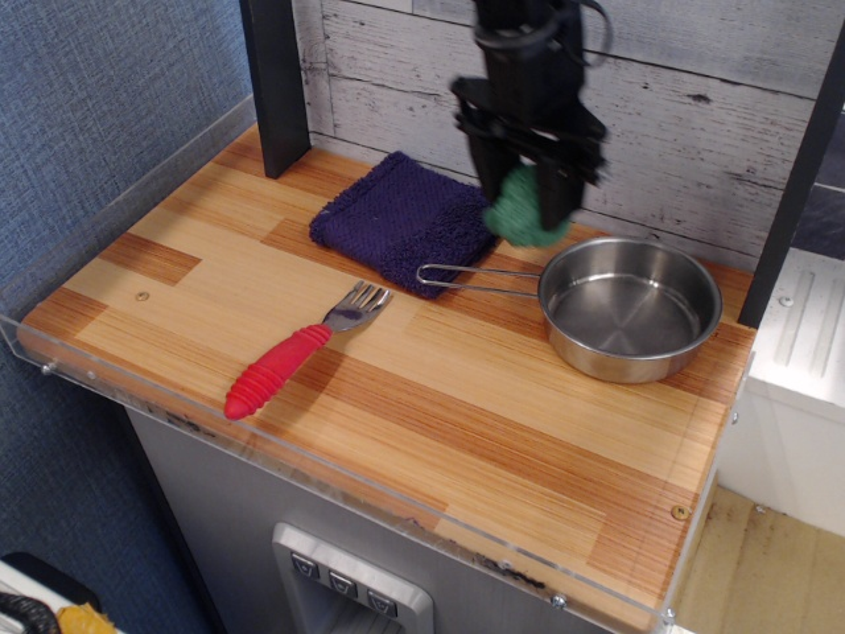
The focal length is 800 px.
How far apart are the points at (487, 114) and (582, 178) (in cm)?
6.9
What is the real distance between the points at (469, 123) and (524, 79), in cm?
5.9
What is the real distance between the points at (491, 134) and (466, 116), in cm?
2.3
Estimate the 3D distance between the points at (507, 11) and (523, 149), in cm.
7.9
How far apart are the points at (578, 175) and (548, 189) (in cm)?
1.8
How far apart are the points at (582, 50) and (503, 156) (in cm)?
7.5
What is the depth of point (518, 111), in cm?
40.4
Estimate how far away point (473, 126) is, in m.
0.439
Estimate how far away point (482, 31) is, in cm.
38.4
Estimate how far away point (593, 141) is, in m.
0.386
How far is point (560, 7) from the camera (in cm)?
39.3
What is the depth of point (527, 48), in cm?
37.5
